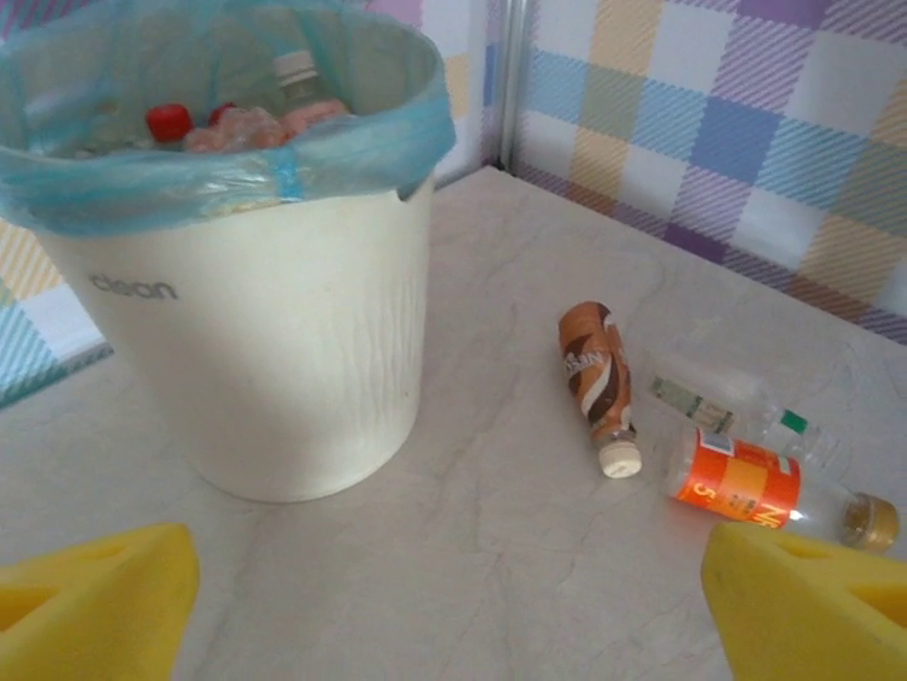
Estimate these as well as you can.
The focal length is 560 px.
> After a left-right mirror of this image, would the white cap at (618, 457) sit in the left or right half?
left
> To push the white cap at (618, 457) off the nearer of the photo's left and right edges, which side of it do I poke, right or left?
left
